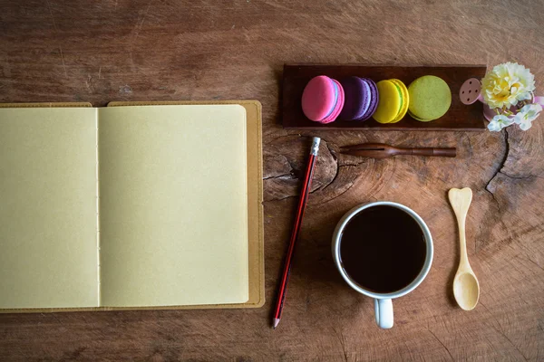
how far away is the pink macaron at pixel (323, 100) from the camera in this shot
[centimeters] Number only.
55.5

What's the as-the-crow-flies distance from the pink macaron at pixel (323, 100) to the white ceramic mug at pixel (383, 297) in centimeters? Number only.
18.9

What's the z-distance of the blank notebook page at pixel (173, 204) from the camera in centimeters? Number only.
58.3

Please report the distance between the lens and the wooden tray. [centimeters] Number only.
58.8

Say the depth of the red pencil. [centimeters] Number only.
58.5

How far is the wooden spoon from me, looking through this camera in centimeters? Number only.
59.2

